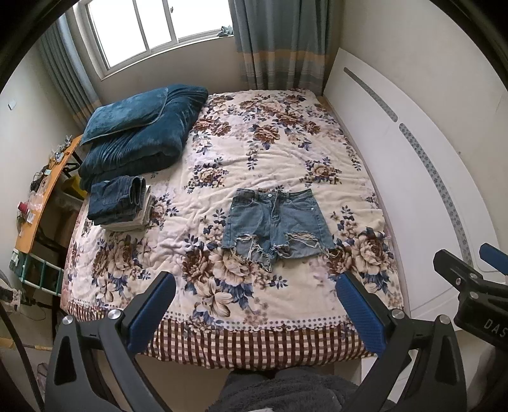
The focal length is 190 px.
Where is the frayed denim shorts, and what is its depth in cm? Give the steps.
Position in the image: (267, 226)
Opposite edges: (225, 230), (329, 230)
Apparent size = 329 - 225 = 104 px
Actual size ≈ 43.5 cm
Distance from the camera = focal length * actual size / apparent size = 190 * 43.5 / 104 = 79.5 cm
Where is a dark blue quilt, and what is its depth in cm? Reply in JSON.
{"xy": [136, 151], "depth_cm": 90.3}
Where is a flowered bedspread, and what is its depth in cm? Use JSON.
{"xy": [233, 313], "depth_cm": 63.0}
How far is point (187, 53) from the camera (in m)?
1.183
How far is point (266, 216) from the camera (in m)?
0.820
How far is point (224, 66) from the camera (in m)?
1.346
